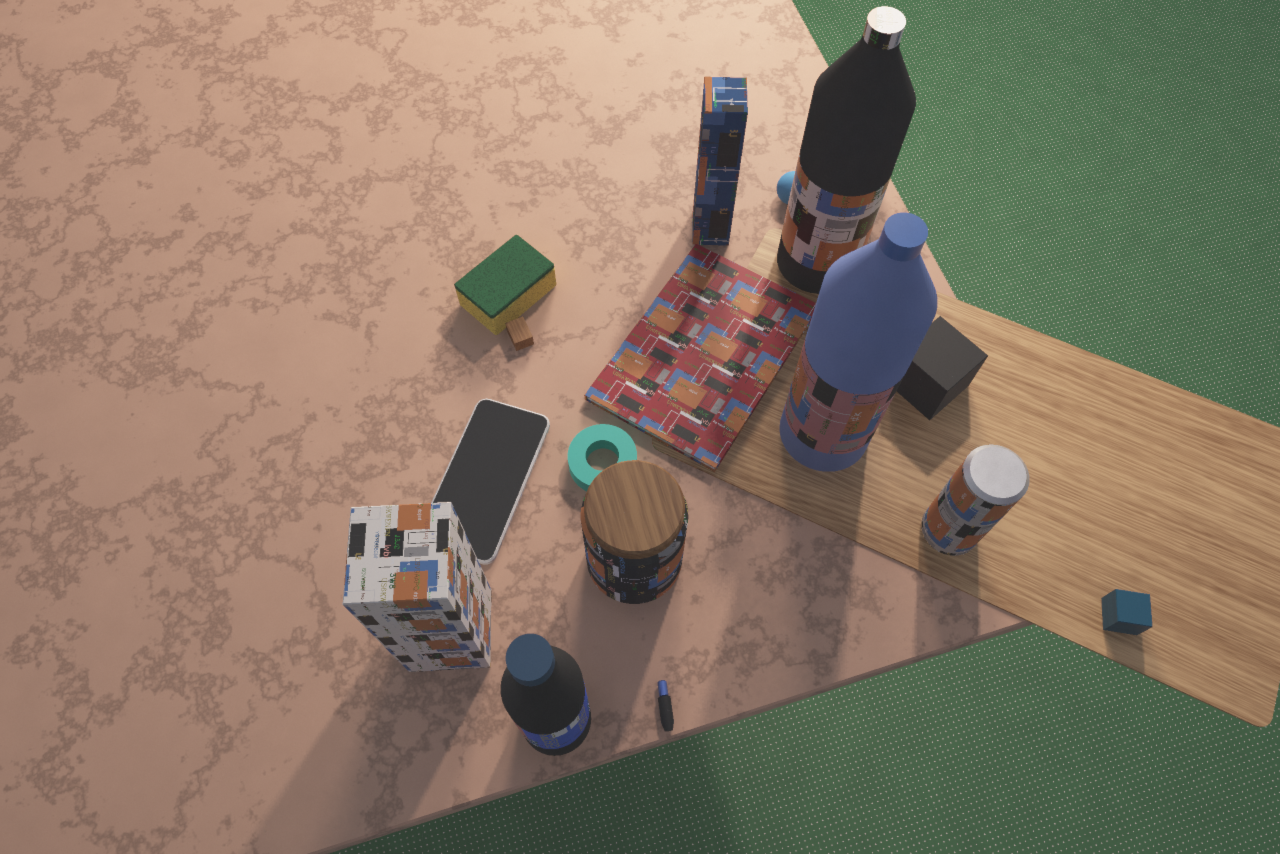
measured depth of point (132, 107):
1113 mm.
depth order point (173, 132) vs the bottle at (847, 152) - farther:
Point (173, 132).
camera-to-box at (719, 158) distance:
906 mm.
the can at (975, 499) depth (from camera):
759 mm.
